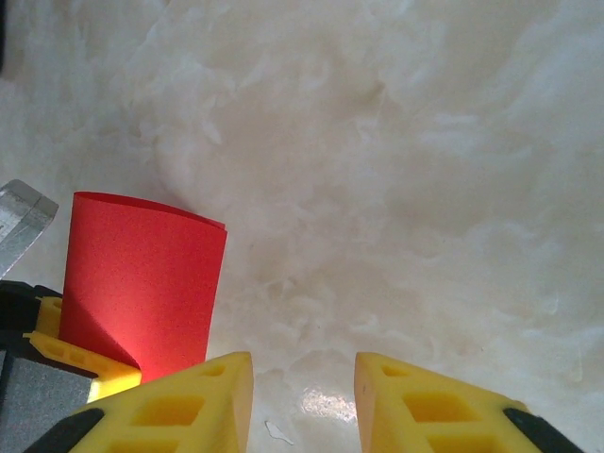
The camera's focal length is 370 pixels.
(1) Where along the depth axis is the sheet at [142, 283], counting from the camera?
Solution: 6.9 inches
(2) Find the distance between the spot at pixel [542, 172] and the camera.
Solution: 4.4 inches
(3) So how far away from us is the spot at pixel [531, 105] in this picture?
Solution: 4.4 inches
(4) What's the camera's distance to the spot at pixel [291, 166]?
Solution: 6.4 inches
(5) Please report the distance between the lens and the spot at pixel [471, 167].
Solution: 4.8 inches
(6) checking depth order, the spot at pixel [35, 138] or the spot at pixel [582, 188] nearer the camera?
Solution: The spot at pixel [582, 188]
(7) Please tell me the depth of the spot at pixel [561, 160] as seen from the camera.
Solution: 4.3 inches
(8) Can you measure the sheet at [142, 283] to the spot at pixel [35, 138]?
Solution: 8.8 inches
